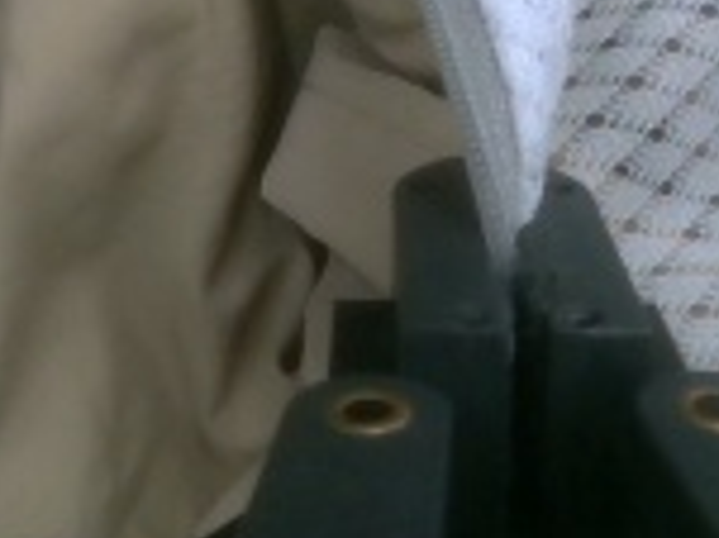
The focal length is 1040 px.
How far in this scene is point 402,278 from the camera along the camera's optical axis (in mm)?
86

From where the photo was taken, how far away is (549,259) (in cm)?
8.8

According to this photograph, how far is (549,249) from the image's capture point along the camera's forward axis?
90 mm

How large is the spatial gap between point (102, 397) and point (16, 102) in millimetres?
59

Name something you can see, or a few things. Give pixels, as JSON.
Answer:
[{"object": "beige cloth", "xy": [145, 78]}]

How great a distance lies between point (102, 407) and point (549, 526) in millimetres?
133

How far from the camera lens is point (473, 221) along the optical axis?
3.73 inches

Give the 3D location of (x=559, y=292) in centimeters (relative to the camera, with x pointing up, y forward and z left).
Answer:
(-0.2, 8.3, -1.6)

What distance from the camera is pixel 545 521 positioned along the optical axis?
8.2 cm

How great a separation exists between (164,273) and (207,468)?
0.130 feet

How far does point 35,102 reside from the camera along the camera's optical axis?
6.72 inches

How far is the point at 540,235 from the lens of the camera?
92mm

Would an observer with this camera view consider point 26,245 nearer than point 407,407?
No

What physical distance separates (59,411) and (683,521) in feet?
0.508

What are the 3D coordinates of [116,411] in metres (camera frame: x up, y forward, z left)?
(-0.026, 0.199, 0.045)

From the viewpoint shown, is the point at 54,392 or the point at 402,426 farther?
the point at 54,392

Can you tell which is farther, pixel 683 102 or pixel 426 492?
pixel 683 102

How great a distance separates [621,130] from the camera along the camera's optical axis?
6.69 inches
